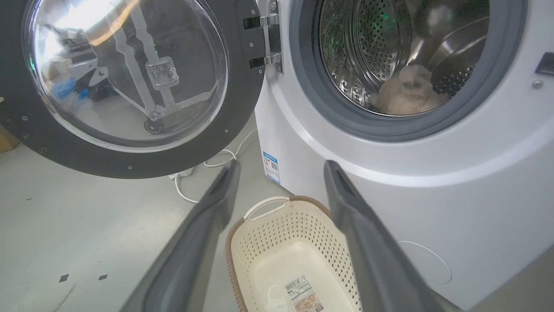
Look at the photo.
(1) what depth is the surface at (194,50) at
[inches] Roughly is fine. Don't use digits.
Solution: Fifteen inches.
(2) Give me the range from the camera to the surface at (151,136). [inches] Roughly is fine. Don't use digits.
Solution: Seventeen inches.
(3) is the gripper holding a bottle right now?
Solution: no, it isn't
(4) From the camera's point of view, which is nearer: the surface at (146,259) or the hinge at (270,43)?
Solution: The hinge at (270,43).
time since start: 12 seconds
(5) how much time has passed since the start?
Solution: 12 seconds
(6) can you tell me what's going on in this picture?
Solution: a gripper's two dark fingers point toward a front-loading washing machine, with a pale fabric-like item in its drum and a cream plastic basket on the grey floor in front.
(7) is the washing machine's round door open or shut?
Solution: the round door is swung wide open.
